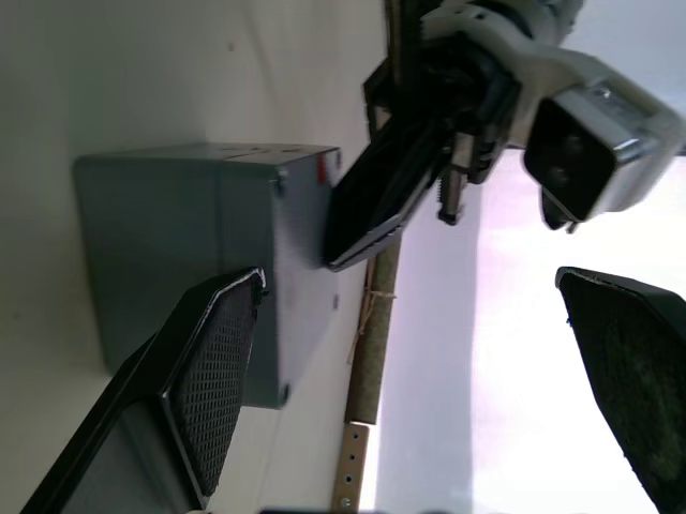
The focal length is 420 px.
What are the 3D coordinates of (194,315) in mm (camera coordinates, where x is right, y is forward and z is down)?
(-25, 71, 11)

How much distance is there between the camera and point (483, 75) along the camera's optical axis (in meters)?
0.154

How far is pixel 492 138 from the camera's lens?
0.519ft

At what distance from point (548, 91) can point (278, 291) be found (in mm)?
119

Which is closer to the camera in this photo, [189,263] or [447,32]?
[189,263]

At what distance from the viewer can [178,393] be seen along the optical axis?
6.0 centimetres

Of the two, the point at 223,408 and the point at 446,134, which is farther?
the point at 446,134

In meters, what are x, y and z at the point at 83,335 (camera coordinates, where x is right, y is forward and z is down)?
(-0.068, 0.109, 0.022)

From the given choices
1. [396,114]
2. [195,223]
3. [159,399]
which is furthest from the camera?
[396,114]

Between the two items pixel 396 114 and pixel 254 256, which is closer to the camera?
pixel 254 256

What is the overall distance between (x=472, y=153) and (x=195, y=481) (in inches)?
5.66

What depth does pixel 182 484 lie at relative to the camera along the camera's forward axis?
0.214 ft

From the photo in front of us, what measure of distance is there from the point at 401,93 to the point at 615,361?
11.1cm

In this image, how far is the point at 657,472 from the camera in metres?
0.069

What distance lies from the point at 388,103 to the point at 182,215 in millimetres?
95

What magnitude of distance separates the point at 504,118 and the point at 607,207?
4.9cm

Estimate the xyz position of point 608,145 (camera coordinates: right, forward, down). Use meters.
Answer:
(0.084, 0.131, -0.034)

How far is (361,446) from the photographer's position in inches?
22.19

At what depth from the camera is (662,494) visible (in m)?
0.068

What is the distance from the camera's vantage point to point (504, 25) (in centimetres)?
15.9

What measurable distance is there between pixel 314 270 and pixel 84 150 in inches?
2.75

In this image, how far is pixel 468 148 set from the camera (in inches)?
6.44

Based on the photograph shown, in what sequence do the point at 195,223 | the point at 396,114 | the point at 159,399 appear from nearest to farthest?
the point at 159,399 → the point at 195,223 → the point at 396,114
